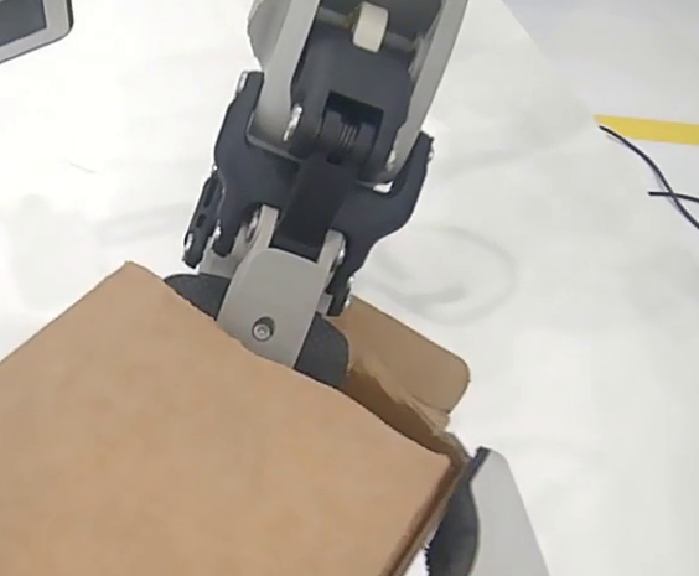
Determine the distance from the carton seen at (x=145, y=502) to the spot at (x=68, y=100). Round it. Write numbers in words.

Twenty-nine centimetres

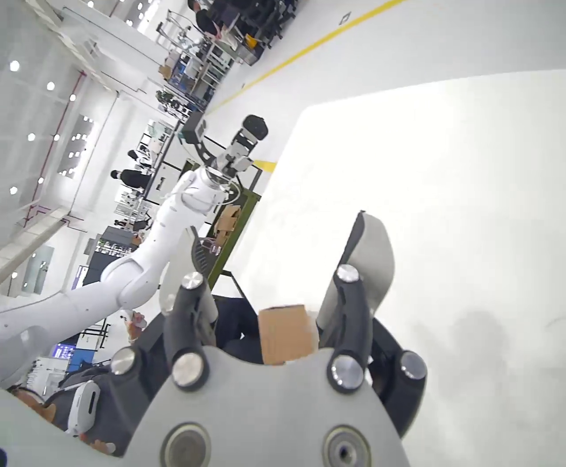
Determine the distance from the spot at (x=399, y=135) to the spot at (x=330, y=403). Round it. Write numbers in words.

Forty-four centimetres

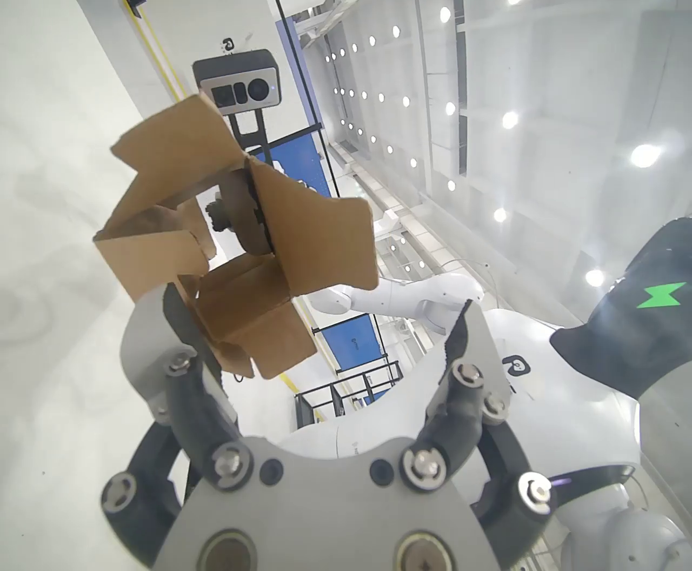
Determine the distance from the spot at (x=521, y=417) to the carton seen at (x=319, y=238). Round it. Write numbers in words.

Thirty-eight centimetres

